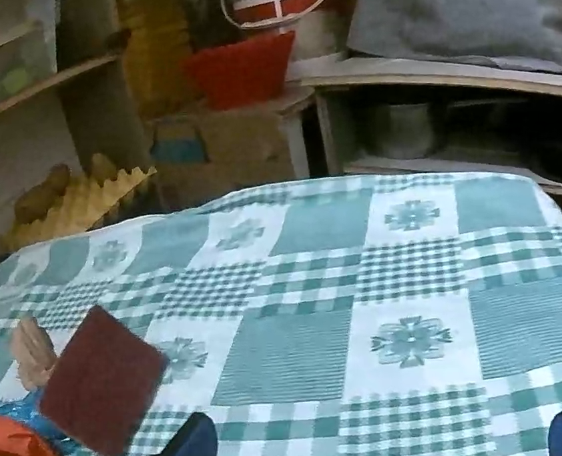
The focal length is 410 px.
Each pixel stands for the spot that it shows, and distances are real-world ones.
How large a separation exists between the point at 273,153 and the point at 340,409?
0.534 metres

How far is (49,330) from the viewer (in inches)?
13.57

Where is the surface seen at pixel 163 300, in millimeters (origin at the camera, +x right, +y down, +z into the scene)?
(-100, 56, 332)

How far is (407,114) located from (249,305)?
60.3 centimetres

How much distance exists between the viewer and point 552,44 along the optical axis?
543 mm

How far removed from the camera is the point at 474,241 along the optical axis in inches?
11.79

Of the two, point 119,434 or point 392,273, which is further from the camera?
point 392,273

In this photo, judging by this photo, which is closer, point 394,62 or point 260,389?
point 260,389

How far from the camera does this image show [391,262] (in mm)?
305

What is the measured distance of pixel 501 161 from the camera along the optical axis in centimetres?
72.3

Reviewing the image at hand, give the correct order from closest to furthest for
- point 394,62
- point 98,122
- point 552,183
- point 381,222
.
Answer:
point 381,222 < point 552,183 < point 394,62 < point 98,122

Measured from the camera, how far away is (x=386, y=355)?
22.7 centimetres

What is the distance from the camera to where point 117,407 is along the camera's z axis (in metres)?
0.221

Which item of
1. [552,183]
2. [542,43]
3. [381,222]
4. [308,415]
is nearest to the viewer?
[308,415]

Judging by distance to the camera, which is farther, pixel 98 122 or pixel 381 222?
pixel 98 122

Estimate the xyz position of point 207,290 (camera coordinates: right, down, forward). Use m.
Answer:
(-0.061, 0.049, 0.331)

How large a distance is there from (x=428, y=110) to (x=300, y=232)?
1.733 ft

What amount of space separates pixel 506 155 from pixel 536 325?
2.102 feet

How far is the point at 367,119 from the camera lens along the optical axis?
0.823 metres

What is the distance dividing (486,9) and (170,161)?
0.663 metres

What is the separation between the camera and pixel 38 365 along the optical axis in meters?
0.244

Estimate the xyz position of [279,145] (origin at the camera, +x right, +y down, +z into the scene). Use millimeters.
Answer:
(-5, -137, 672)

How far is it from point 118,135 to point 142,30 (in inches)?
9.29
